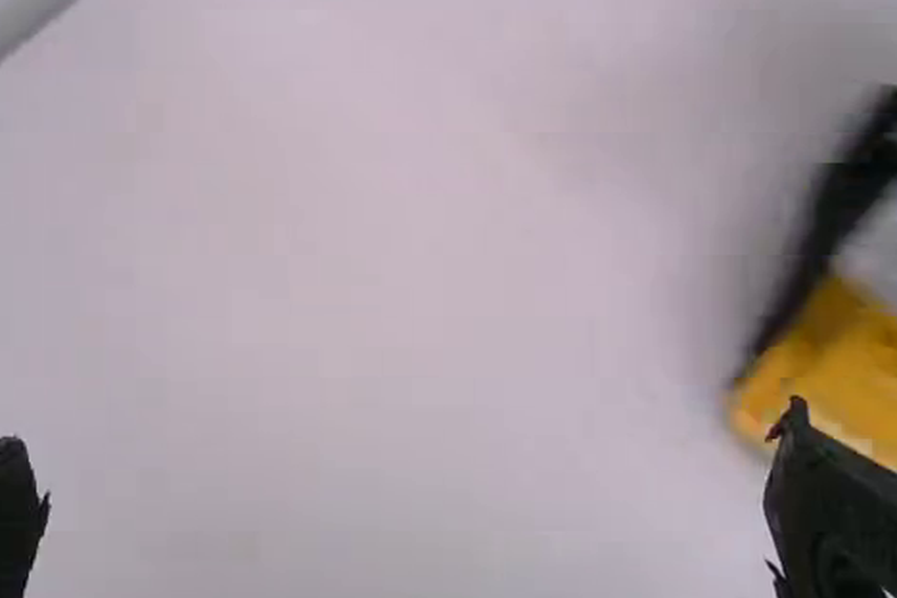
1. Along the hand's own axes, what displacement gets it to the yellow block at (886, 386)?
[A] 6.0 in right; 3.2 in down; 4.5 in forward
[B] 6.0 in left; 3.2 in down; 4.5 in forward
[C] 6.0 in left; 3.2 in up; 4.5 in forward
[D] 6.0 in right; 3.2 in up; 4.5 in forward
[A]
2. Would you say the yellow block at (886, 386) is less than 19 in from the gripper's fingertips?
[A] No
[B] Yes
[B]
